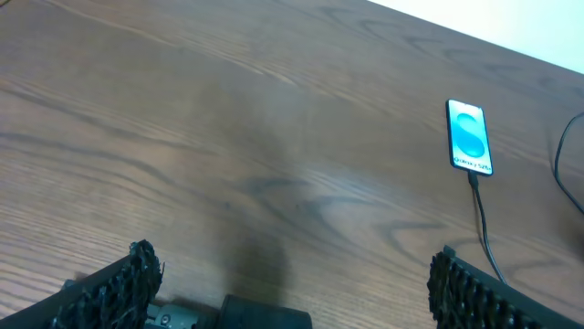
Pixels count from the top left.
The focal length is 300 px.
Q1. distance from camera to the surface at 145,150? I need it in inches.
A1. Looks like 16.6in.

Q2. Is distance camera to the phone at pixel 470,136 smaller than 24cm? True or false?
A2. False

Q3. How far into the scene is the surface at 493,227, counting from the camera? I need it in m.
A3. I'd say 0.466m.

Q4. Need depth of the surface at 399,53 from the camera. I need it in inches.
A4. The depth is 25.1in.

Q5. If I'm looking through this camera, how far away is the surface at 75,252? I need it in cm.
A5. 34.5cm or so.

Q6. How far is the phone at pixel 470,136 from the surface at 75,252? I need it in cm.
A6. Best guess: 63.3cm.

